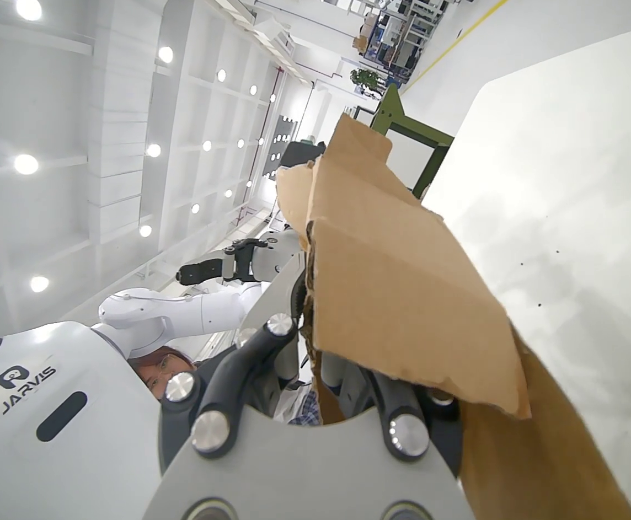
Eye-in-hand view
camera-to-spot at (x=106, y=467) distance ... 12.9 inches
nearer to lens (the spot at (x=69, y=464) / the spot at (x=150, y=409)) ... the spot at (x=69, y=464)
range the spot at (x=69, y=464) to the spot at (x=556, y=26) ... 89.2 inches
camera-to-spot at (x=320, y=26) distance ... 165.7 inches
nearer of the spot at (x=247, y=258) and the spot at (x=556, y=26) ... the spot at (x=247, y=258)
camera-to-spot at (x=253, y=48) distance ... 196.3 inches
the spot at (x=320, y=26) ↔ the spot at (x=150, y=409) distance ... 225.6 inches
